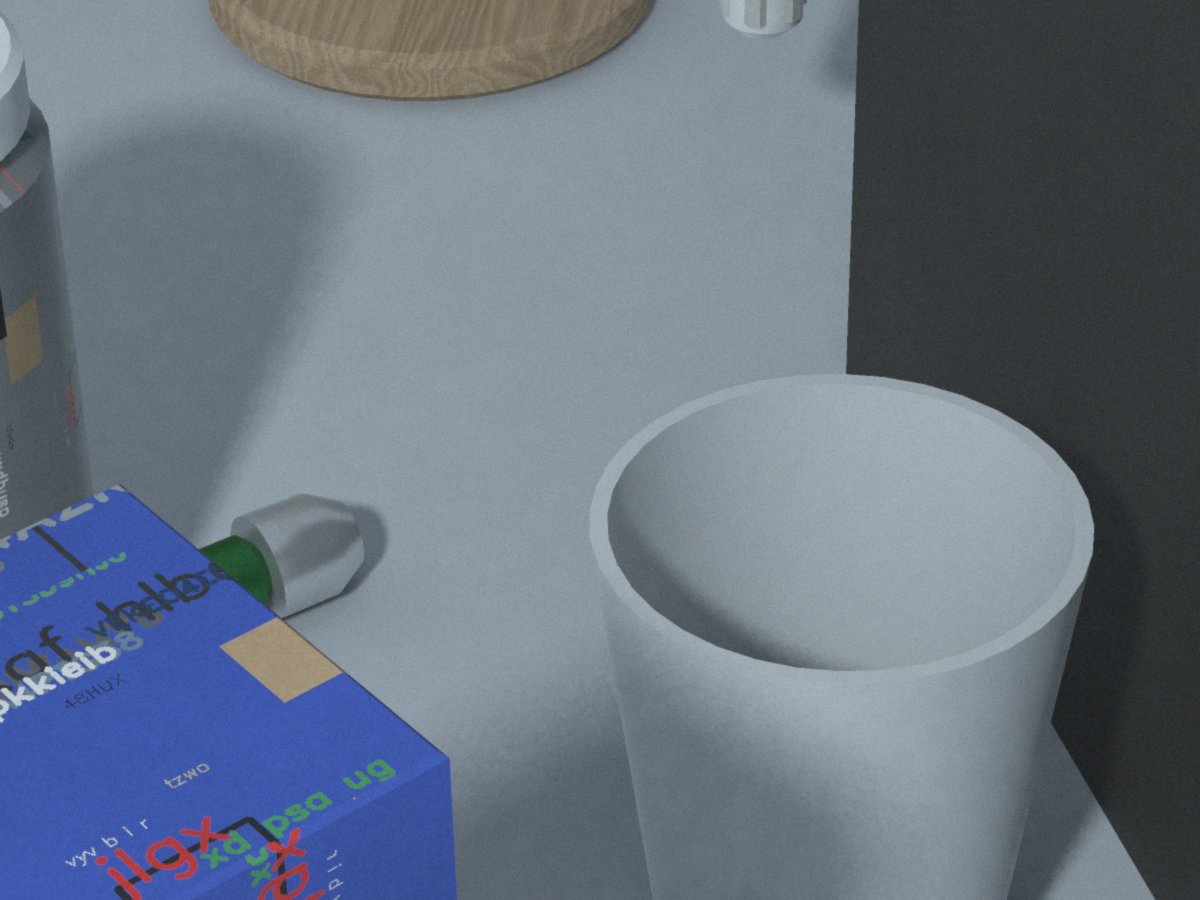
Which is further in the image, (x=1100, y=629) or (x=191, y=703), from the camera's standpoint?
(x=1100, y=629)

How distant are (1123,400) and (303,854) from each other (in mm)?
312

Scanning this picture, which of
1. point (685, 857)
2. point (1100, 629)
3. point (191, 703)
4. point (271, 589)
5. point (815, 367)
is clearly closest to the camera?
point (191, 703)

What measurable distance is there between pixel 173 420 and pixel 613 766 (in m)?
0.152

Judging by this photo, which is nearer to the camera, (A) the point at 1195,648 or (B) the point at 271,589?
(A) the point at 1195,648

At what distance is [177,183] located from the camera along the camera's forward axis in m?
0.866

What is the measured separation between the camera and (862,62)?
745 millimetres

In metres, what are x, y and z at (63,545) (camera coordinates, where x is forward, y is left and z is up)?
(0.384, 0.058, -0.010)

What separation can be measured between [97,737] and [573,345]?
0.454 m

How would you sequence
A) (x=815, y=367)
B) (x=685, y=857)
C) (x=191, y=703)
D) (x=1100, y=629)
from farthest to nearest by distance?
(x=815, y=367) → (x=1100, y=629) → (x=685, y=857) → (x=191, y=703)

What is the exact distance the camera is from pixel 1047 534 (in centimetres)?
60.1

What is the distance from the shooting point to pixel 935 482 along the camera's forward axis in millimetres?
621

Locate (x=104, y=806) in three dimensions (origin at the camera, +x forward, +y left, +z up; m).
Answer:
(0.351, 0.049, -0.035)

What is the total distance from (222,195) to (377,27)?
6.8 centimetres

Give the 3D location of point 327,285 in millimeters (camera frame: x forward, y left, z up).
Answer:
(829, 64, 38)

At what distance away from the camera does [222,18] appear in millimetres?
915

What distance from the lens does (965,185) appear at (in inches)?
27.34

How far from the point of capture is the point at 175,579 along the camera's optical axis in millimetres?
379

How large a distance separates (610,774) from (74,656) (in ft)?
1.080

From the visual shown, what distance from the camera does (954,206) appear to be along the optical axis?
703mm

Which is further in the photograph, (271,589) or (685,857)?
(271,589)

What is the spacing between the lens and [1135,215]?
2.003 ft

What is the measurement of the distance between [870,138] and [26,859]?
0.433 metres
